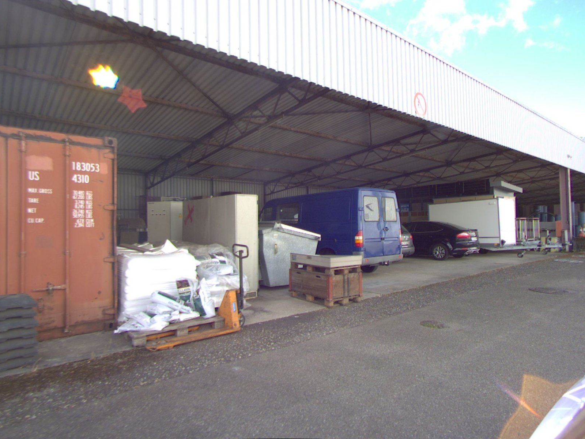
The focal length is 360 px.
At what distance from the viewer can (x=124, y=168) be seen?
17.7 m

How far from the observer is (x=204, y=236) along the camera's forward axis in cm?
799

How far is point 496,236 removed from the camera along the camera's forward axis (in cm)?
1491

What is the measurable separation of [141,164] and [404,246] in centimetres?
1262

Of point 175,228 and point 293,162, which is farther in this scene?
point 293,162

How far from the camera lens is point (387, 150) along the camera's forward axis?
737 inches

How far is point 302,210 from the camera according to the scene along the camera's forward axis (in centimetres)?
1056

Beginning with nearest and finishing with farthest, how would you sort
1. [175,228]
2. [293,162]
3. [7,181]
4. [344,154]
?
1. [7,181]
2. [175,228]
3. [344,154]
4. [293,162]

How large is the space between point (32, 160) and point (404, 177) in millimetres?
25025

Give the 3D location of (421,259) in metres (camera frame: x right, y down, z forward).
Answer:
(4.83, 1.46, 13.74)

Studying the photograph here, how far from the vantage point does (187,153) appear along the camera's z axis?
16.2m

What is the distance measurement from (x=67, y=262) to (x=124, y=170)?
1444 cm

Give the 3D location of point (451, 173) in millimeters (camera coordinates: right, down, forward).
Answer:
(11667, -3217, 26875)

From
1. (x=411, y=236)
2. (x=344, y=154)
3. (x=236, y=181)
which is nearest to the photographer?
(x=411, y=236)

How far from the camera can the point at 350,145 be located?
17227 mm

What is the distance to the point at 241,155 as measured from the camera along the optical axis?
17205mm

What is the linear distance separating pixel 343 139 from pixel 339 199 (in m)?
6.83

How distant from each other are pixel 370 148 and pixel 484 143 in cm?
624

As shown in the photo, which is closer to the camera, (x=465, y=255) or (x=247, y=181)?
(x=465, y=255)

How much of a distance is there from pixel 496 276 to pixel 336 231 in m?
4.29

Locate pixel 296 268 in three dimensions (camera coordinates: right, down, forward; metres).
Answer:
(0.08, 0.92, 7.10)

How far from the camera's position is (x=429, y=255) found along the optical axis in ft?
51.0
